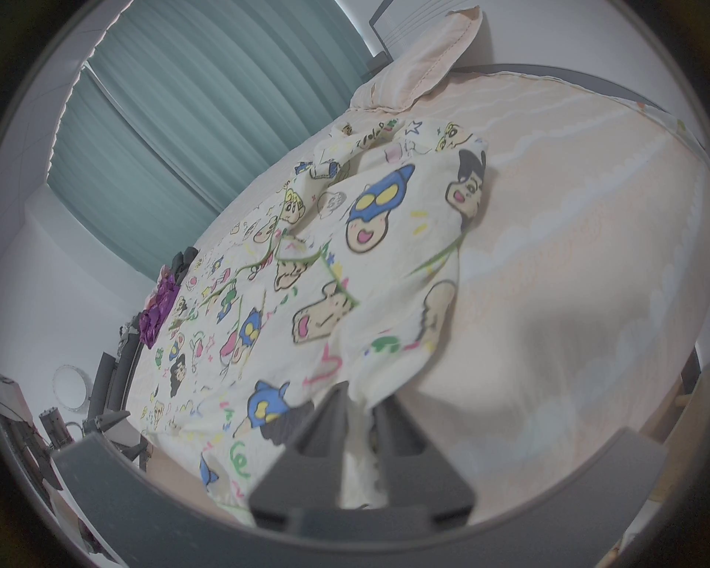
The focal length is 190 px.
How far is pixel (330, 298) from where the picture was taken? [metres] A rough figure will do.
about 0.11 metres
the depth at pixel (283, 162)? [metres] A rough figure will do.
about 0.77 metres
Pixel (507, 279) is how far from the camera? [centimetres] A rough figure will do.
about 8 centimetres
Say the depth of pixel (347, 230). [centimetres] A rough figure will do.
about 11 centimetres
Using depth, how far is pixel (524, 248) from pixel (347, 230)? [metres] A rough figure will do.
about 0.10 metres
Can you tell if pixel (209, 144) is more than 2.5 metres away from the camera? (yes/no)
no
